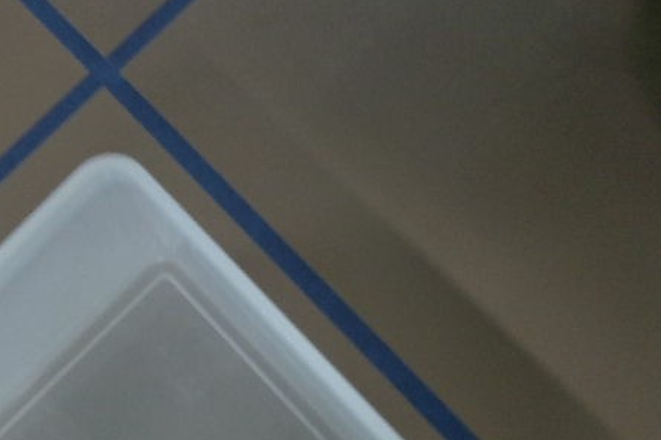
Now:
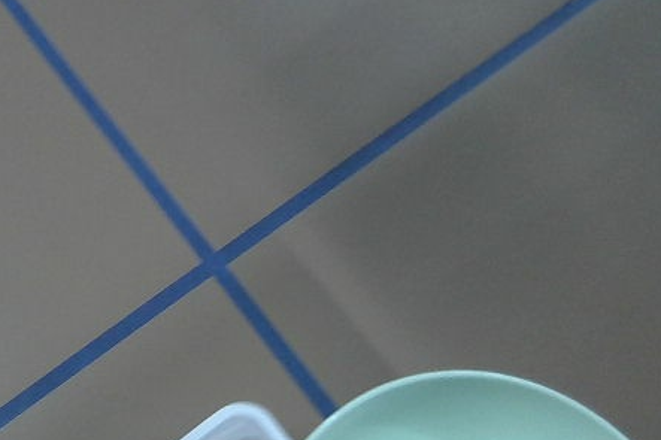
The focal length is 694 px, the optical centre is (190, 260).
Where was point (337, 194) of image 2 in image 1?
out of view
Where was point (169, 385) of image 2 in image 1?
hidden
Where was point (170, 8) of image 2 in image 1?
out of view
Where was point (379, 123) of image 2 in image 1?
out of view
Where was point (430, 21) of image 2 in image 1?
out of view
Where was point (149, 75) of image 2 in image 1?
out of view
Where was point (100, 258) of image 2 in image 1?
out of view
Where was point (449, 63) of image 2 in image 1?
out of view
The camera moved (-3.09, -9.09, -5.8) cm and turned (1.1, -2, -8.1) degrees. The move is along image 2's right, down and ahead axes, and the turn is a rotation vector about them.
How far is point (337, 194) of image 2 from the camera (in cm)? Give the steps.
Match in image 1: out of view, so can't triangulate
Depth by eye ~ 39.8 cm
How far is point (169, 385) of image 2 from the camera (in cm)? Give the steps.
Match in image 1: hidden, so can't triangulate
Depth by eye ~ 38.3 cm
